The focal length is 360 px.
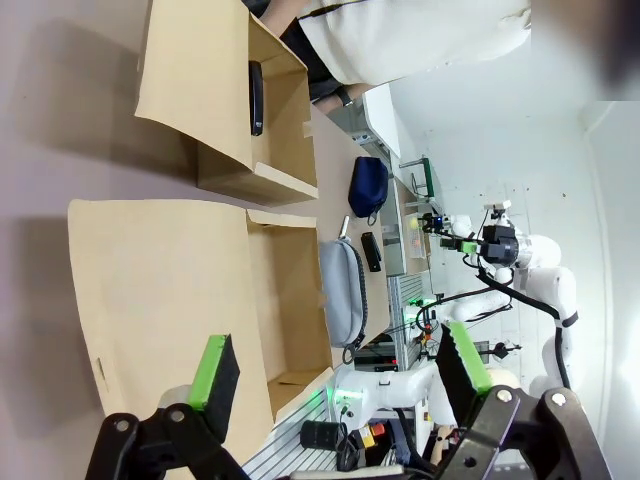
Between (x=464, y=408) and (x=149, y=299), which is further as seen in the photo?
(x=149, y=299)

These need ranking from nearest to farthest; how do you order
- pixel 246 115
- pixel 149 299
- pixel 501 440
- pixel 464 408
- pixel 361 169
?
pixel 501 440, pixel 464 408, pixel 149 299, pixel 246 115, pixel 361 169

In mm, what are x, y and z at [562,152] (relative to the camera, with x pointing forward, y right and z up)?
(3016, 2454, 941)

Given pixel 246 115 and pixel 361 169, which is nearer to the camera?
pixel 246 115

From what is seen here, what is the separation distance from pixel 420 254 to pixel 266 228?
1.801 metres

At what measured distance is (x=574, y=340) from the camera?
74.3cm

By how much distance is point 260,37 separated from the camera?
1.593ft

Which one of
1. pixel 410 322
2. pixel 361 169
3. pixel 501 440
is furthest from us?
pixel 410 322

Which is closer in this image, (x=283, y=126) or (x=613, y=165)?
(x=283, y=126)

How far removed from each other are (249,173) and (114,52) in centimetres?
21.4

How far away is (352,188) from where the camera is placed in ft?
3.194

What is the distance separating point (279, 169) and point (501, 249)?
0.530 m

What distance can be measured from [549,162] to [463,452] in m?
3.855

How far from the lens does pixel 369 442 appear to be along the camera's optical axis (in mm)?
1060

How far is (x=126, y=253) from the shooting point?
0.780 ft

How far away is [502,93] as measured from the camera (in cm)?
278.0

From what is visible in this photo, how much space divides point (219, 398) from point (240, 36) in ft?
1.388

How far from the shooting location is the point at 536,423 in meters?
0.088

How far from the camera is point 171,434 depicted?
0.088 m

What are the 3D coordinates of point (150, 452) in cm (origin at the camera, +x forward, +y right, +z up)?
(8.6, -5.0, -6.1)

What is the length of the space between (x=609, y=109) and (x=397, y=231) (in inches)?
102.59

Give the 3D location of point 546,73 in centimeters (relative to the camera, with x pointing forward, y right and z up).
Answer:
(241.5, 192.7, 146.3)

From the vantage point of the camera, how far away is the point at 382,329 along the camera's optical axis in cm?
110.0
